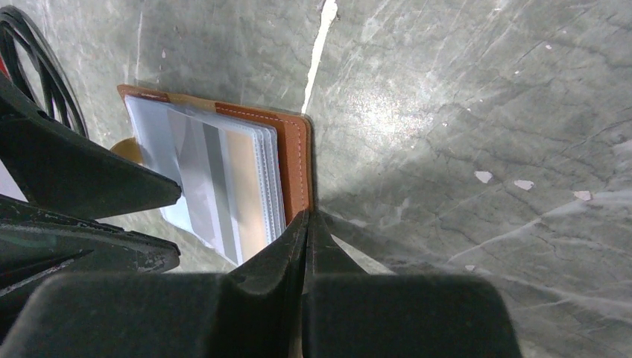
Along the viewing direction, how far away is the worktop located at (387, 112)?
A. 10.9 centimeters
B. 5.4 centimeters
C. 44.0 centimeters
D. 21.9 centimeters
A. 10.9 centimeters
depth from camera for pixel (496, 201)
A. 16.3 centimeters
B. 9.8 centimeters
B. 9.8 centimeters
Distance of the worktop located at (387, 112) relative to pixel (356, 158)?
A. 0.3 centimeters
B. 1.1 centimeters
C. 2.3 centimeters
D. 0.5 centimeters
C. 2.3 centimeters
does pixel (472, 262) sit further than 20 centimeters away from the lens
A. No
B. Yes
A. No
